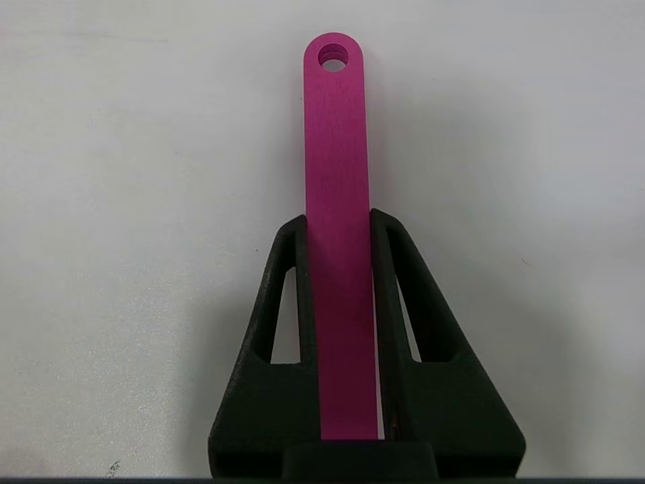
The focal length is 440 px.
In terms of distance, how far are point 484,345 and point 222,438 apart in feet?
0.271

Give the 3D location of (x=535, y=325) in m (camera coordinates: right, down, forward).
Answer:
(0.060, 0.024, 0.126)

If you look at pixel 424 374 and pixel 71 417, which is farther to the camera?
pixel 71 417

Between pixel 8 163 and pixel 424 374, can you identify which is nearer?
pixel 424 374

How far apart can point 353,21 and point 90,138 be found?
0.302ft

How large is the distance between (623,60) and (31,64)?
18.9 cm

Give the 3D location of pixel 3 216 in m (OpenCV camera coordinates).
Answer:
(-0.099, -0.008, 0.131)

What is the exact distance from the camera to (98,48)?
14.0cm

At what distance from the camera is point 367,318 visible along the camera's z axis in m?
0.118

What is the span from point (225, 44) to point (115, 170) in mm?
53

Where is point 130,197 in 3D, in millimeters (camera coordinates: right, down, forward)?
(-59, -14, 132)

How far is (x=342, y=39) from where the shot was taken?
0.425ft

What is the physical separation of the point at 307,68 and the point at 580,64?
86mm

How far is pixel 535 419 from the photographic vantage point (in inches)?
4.77

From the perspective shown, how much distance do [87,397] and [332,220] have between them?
0.285 ft

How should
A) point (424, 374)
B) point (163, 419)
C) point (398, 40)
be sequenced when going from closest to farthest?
point (424, 374) < point (163, 419) < point (398, 40)

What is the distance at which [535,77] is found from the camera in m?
0.139

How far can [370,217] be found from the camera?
12.3 centimetres

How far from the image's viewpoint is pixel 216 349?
0.407ft

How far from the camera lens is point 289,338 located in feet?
0.411

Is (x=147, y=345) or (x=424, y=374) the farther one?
(x=147, y=345)

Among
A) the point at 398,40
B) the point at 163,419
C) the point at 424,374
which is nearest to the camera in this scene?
the point at 424,374

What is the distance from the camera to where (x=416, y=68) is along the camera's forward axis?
139mm
